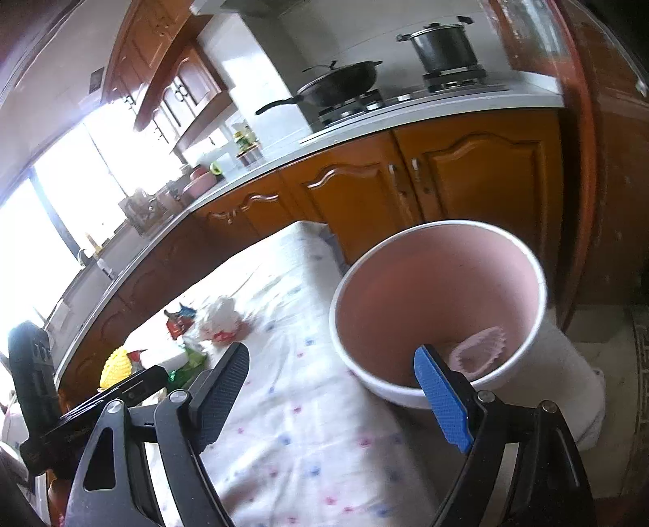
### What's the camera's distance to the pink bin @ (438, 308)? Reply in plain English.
From the viewpoint of this photo, the pink bin @ (438, 308) is 12.9 inches away.

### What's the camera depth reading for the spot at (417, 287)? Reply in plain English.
The picture puts the spot at (417, 287) at a depth of 12.5 inches.

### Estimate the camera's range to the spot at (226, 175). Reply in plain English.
The estimated depth of the spot at (226, 175) from the camera is 60.5 inches.

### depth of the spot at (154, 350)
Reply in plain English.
The picture puts the spot at (154, 350) at a depth of 11.0 inches.

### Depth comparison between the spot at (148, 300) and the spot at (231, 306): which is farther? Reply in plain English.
In this photo, of the spot at (148, 300) and the spot at (231, 306), the more distant one is the spot at (148, 300).

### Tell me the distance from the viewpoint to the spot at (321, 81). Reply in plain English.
The distance between the lens and the spot at (321, 81) is 26.6 inches.

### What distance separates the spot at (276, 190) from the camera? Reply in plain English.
The spot at (276, 190) has a depth from the camera of 36.5 inches.

